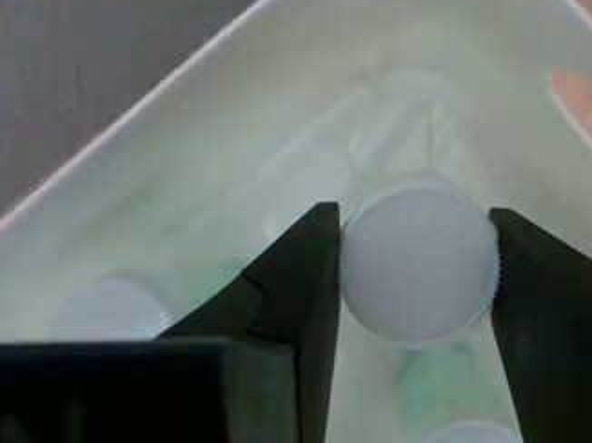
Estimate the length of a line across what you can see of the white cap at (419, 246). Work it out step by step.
Actual size ≈ 2.5 cm
Edge pixels: (419, 182), (419, 345)
Size in the image = 345 − 182 = 163 px
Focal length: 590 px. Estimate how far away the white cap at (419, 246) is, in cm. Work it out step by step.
Depth = focal length × actual size / size in the image = 590 × 2.5 / 163 = 9.0 cm
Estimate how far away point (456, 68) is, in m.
0.172
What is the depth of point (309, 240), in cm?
8.7
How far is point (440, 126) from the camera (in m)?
0.174
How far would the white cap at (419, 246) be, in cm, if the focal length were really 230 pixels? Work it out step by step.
Depth = focal length × actual size / size in the image = 230 × 2.5 / 163 = 3.5 cm
